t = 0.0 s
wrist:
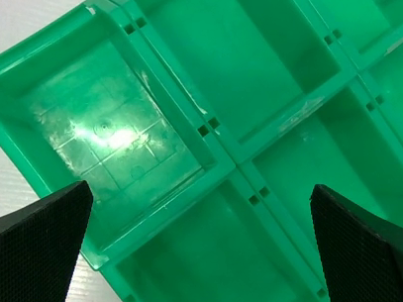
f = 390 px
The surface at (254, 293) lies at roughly 35.9 centimetres from the camera.
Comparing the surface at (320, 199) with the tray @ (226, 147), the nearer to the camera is the surface at (320, 199).
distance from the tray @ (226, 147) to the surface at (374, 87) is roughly 13.2 centimetres
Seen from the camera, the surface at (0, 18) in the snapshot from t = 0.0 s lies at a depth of 33.8 centimetres.
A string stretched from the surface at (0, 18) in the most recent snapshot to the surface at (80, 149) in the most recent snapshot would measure 13.4 centimetres.
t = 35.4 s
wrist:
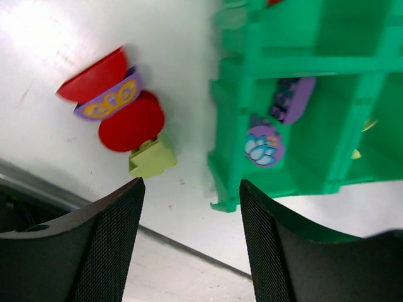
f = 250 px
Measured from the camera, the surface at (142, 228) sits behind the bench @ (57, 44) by 12.6 centimetres.
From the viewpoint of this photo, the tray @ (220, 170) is 26.1 centimetres away.
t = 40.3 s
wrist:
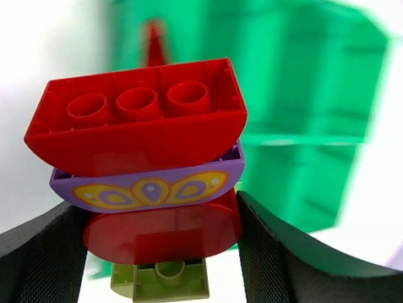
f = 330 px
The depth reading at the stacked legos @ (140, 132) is 8.6 centimetres.
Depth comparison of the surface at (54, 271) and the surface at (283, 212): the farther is the surface at (283, 212).
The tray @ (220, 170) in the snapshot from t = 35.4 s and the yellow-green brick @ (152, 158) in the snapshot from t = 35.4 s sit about 7.4 centimetres from each other.
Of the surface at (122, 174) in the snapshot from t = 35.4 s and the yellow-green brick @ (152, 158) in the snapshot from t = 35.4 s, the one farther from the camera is the surface at (122, 174) in the snapshot from t = 35.4 s.
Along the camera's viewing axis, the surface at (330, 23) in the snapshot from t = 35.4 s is 22.6 centimetres out.
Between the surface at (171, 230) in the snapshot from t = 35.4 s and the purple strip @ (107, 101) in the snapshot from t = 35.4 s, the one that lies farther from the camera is the surface at (171, 230) in the snapshot from t = 35.4 s.
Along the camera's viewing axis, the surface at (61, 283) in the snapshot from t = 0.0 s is 12.6 centimetres out.
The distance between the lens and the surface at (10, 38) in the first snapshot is 33.9 centimetres.
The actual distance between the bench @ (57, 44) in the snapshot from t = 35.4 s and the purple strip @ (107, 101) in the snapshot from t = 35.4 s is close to 6.3 centimetres.
